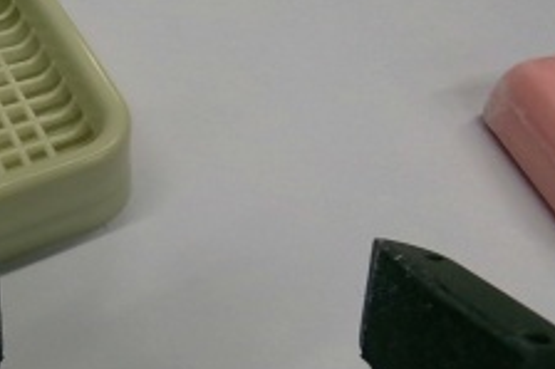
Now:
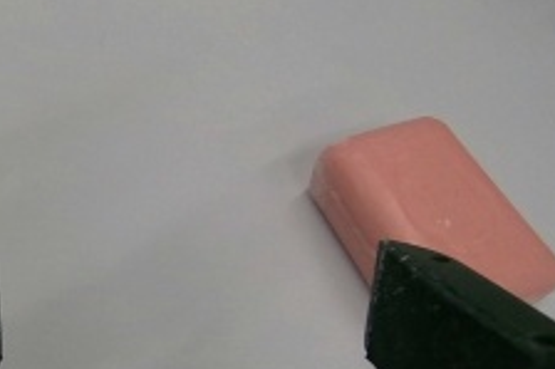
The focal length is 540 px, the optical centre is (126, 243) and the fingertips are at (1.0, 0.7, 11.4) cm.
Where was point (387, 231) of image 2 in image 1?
out of view
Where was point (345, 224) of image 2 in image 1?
[529, 139]
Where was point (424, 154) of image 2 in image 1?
out of view
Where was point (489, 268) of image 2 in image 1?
out of view
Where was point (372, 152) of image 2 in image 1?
out of view
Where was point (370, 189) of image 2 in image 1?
out of view
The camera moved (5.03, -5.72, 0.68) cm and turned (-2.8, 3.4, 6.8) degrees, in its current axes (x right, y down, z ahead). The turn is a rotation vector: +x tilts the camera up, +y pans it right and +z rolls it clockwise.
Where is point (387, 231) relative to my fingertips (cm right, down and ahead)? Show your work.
In image 1: out of view, so can't triangulate
Depth by eye ≈ 17.9 cm
Right of the camera = (x − centre x) × depth / focal length = (387 − 126) × 17.9 / 540 = 8.7 cm
Down from the camera = (y − centre y) × depth / focal length = (231 − 243) × 17.9 / 540 = -0.4 cm
Offset = (right, down, depth) − fingertips = (8.7, -0.4, 17.9) − (1.0, 0.7, 11.4) = (7.7, -1.1, 6.5) cm
Would the fingertips close on that exact spot? no
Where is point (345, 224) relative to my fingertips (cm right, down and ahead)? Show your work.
In image 1: (529, 139)
Lens distortion: small
With the camera's turn undone = (529, 139) rotated by (2.8, -3.4, -6.8) degrees = (470, 72)
Disparity in y = 72 − 224 = -152 px
Pixels from centre = 72 − 243 = -171 px
Depth = (focal length × move down − pixels from centre × move ahead) / disparity = (540 × (-5.72) − (-171) × 0.68) / (-152) = (-3088.8 − (-116.28)) / (-152) = -2972.52 / (-152) = 19.6 cm
Right of the camera = (x − centre x) × depth / focal length = (345 − 126) × 19.6 / 540 = 7.9 cm
Down from the camera = (y − centre y) × depth / focal length = (224 − 243) × 19.6 / 540 = -0.7 cm
Offset = (right, down, depth) − fingertips = (7.9, -0.7, 19.6) − (1.0, 0.7, 11.4) = (6.9, -1.4, 8.2) cm
Would the fingertips close on that exact spot? no
